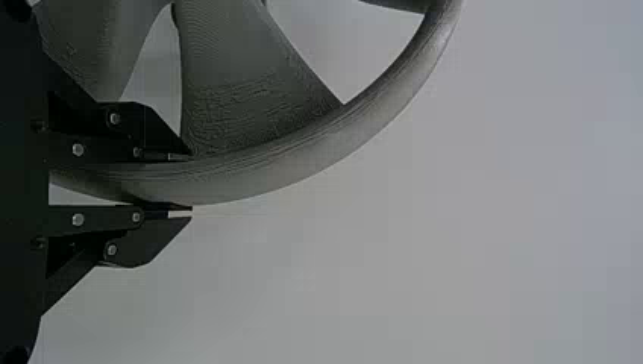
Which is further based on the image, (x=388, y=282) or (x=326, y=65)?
(x=326, y=65)

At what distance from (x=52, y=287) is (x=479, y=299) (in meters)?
0.277

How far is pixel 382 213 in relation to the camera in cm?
27.8

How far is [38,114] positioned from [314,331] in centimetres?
23.1

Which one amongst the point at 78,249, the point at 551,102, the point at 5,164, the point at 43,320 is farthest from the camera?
the point at 551,102

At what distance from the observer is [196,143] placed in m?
0.147

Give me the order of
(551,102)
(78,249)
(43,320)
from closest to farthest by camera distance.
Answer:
(78,249) < (43,320) < (551,102)

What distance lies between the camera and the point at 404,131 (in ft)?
0.963

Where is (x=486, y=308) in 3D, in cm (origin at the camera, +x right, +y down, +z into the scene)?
(13.3, 10.1, 26.5)

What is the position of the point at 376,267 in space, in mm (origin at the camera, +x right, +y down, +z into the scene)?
(44, 68, 269)

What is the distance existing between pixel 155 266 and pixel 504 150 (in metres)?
0.315

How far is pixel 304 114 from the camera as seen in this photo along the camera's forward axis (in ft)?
0.479

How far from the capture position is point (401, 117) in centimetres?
29.6

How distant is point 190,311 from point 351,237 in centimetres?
14.1

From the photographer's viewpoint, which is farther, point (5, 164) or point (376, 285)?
point (376, 285)

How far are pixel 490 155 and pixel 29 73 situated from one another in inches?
12.06

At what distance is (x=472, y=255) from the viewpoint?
0.273m

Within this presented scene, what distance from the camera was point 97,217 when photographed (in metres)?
0.099

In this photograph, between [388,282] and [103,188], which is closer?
[103,188]

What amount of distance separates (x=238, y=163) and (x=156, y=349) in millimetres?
213

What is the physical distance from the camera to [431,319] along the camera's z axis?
0.262m

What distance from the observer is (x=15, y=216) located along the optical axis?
7.2cm

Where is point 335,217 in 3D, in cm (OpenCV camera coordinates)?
(1.1, 2.7, 27.6)
